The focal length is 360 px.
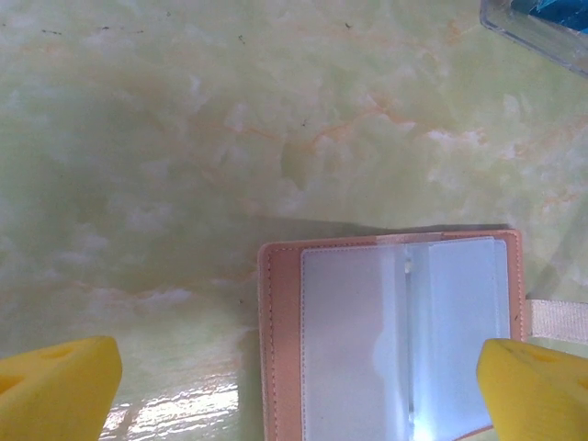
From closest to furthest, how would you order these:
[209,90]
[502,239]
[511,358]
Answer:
[511,358] < [209,90] < [502,239]

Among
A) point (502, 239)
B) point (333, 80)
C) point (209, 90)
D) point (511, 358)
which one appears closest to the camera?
point (511, 358)

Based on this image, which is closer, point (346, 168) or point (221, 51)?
point (221, 51)

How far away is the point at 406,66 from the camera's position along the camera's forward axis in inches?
7.10

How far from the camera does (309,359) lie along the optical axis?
6.19 inches

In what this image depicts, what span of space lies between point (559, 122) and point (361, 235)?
0.529ft

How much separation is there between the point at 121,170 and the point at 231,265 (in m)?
0.054

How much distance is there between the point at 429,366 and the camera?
175 mm

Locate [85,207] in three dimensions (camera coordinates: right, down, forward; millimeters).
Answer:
(-73, -5, 126)

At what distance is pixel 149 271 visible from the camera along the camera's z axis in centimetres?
13.4

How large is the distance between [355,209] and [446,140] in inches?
2.68

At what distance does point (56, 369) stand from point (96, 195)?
70 millimetres

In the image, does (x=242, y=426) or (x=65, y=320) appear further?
(x=242, y=426)

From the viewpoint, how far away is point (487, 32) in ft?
0.663

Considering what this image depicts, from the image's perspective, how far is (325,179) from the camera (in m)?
0.162

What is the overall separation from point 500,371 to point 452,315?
0.326 ft

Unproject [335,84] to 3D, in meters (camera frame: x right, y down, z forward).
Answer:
(0.019, -0.062, 0.165)

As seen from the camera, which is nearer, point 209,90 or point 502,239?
point 209,90

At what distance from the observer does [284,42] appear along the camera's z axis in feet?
0.511

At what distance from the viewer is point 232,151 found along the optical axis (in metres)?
0.146

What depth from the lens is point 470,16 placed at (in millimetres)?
198

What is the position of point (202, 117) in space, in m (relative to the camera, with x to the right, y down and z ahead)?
(-0.036, -0.041, 0.142)

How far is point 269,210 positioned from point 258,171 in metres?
0.017
